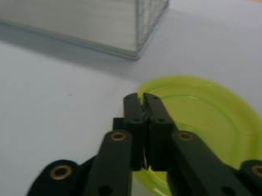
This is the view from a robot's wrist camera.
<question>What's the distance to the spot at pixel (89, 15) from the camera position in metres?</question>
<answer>0.315</answer>
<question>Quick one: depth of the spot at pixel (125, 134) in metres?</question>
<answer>0.071</answer>
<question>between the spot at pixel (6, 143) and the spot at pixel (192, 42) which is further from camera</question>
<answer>spot at pixel (192, 42)</answer>
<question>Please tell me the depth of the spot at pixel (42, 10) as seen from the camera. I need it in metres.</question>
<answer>0.332</answer>
